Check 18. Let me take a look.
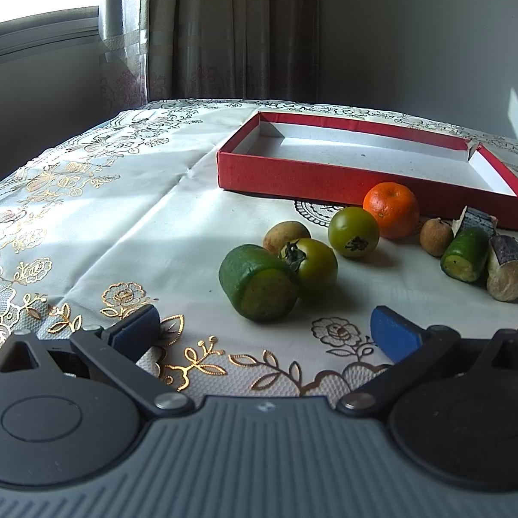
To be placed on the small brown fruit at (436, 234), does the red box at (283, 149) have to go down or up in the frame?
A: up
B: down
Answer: B
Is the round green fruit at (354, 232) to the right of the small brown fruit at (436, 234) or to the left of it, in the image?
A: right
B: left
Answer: B
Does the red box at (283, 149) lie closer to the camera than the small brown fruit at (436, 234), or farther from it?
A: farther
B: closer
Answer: A
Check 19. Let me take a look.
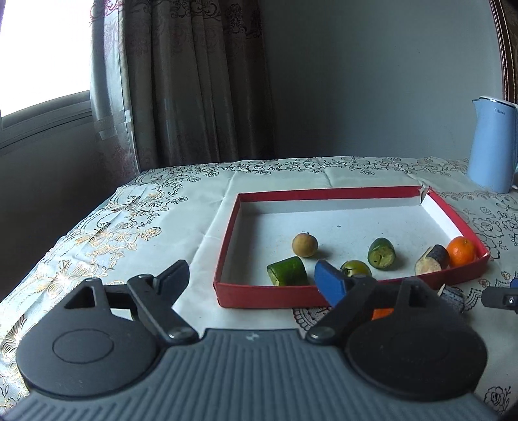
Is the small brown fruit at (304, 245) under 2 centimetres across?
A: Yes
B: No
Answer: B
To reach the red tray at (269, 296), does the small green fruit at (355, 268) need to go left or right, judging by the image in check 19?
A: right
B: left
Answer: B
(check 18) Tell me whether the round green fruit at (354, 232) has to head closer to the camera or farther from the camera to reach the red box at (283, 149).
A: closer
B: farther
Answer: B
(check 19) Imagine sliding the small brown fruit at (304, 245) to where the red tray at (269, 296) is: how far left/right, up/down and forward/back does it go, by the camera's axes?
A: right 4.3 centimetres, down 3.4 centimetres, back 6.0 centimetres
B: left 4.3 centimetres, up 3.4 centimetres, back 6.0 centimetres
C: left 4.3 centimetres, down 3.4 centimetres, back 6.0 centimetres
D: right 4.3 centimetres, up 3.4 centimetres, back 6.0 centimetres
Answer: C
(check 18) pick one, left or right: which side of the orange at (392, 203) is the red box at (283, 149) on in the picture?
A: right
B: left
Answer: B
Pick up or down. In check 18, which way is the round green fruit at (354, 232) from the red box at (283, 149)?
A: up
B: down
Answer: B
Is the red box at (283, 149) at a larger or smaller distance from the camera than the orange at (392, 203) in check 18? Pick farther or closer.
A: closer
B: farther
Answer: B
